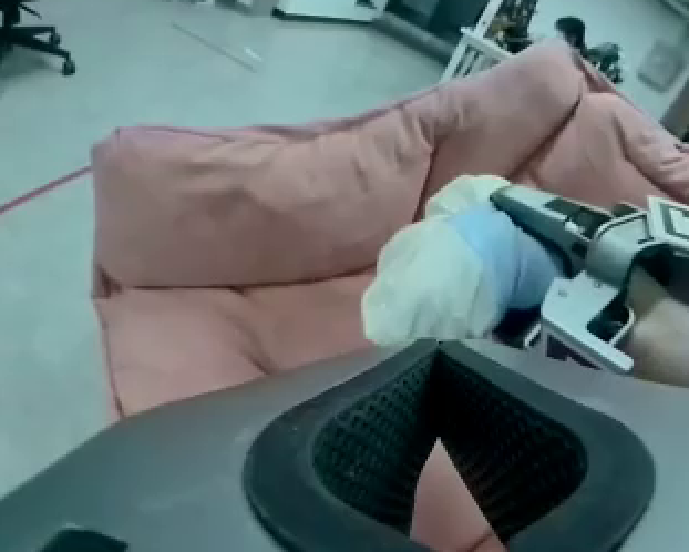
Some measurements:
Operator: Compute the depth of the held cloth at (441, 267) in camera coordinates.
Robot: Approximately 21.1 cm.
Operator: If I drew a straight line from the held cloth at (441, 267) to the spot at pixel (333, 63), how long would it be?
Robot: Approximately 301.3 cm.
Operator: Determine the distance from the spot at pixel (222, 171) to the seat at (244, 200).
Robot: Approximately 3.6 cm.
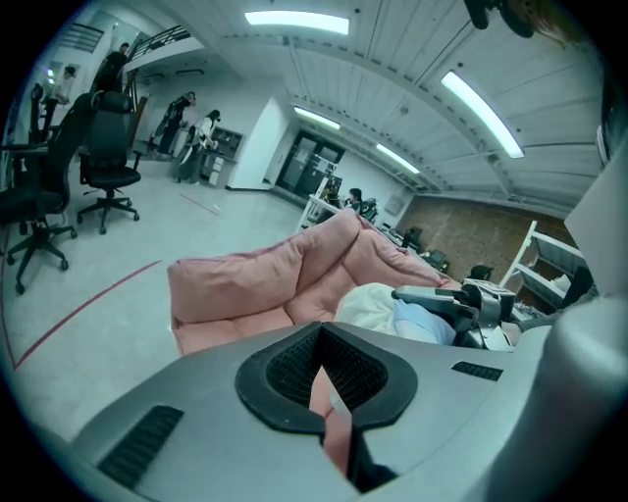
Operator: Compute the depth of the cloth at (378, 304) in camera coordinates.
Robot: Approximately 17.5 cm.
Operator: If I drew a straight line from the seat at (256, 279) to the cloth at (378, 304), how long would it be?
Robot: Approximately 33.8 cm.
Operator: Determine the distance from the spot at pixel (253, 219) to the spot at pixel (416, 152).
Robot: Approximately 399.6 cm.
